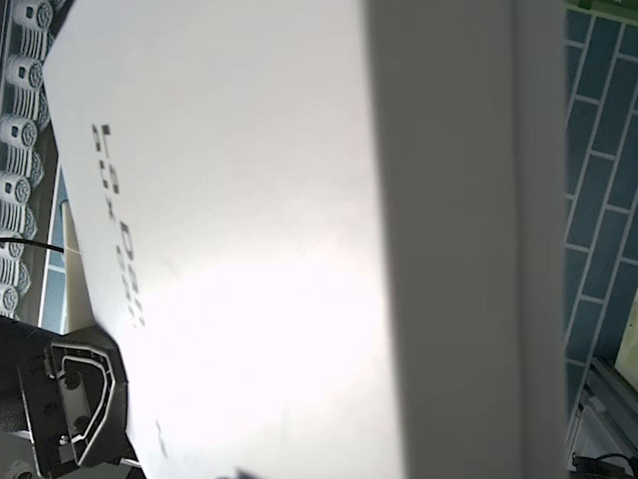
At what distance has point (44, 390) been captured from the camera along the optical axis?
0.281m

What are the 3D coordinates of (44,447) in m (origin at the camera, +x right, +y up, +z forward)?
(-0.134, -0.096, 0.272)

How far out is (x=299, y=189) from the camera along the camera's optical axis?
5.4 centimetres

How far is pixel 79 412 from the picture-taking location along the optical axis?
27.3 cm

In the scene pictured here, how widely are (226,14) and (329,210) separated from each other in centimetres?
2.6

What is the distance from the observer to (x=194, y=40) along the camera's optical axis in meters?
0.068

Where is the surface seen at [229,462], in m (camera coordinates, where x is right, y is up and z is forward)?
(-0.016, -0.040, 0.101)

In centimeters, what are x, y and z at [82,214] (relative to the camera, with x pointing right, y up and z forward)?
(-8.9, 0.9, 20.6)

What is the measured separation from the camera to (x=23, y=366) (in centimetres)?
28.5

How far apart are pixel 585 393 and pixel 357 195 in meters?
0.770

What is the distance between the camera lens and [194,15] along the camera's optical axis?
6.6 centimetres

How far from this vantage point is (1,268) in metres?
0.806

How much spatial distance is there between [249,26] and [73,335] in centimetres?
25.7

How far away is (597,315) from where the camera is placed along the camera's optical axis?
0.670 m

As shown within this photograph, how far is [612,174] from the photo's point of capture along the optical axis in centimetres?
63.4
